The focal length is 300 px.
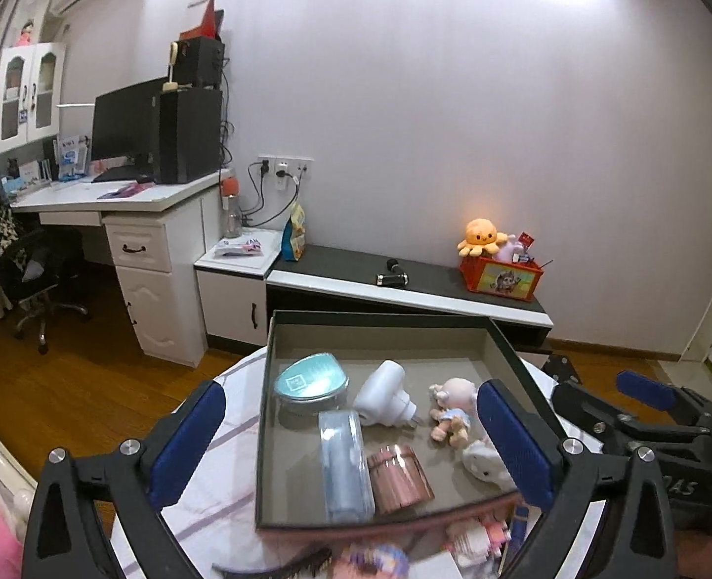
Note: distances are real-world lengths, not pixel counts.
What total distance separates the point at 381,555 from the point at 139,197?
109.7 centimetres

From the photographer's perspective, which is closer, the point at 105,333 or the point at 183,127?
the point at 183,127

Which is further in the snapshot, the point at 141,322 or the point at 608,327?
the point at 608,327

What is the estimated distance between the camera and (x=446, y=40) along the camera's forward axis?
0.890 meters

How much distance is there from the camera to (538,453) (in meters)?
0.062

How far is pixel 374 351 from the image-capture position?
36.9 centimetres

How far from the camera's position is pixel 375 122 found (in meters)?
1.109

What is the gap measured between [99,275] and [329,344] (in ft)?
6.945

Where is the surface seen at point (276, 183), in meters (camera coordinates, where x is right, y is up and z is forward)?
(-0.344, 0.464, 1.248)

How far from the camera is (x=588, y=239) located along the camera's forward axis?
49.27 inches

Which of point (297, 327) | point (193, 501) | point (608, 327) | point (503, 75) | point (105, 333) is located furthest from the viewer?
point (608, 327)

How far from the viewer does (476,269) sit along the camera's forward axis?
3.884ft

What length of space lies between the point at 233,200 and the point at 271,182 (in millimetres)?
186

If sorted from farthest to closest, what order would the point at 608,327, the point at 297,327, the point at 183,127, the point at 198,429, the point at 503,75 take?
the point at 608,327 > the point at 503,75 > the point at 183,127 > the point at 297,327 > the point at 198,429

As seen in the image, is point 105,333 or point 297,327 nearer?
point 297,327

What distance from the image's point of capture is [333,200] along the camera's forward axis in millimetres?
1289

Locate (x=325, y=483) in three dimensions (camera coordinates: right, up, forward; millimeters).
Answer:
(-19, -129, 172)

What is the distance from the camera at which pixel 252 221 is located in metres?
1.345

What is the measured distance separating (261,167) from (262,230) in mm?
291

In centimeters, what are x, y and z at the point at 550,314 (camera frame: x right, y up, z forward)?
(112.4, -14.1, 149.9)

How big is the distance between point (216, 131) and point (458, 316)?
119.9cm

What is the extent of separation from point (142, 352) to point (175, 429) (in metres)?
1.450

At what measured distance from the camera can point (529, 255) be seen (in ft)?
4.069
